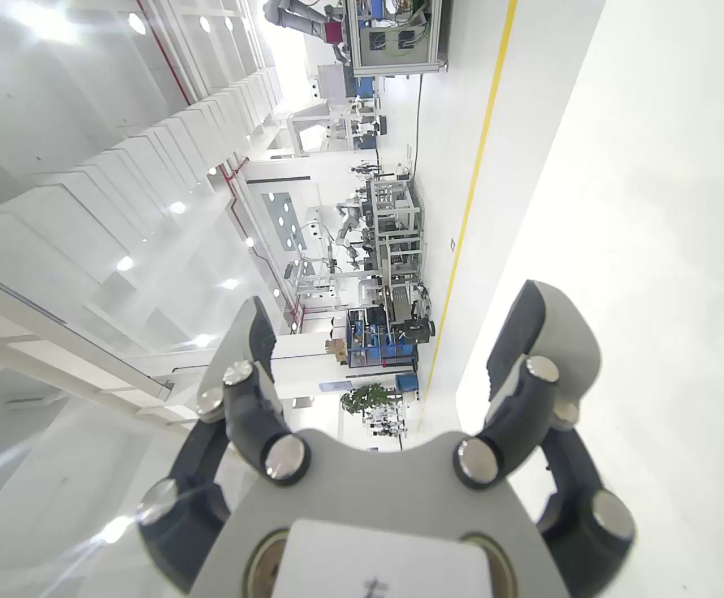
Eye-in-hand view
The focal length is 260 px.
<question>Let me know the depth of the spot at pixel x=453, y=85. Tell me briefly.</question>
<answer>Approximately 2.39 m.</answer>
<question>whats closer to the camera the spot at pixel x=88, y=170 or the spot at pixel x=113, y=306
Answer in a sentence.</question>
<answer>It's the spot at pixel x=88, y=170.</answer>
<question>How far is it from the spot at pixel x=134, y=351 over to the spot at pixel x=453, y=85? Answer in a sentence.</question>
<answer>That's roughly 5.22 m.</answer>
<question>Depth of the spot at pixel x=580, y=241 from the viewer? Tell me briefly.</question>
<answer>About 0.27 m.</answer>
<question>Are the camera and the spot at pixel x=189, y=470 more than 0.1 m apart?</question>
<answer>nope</answer>
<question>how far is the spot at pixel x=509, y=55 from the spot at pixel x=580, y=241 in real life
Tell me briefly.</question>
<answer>roughly 1.89 m</answer>
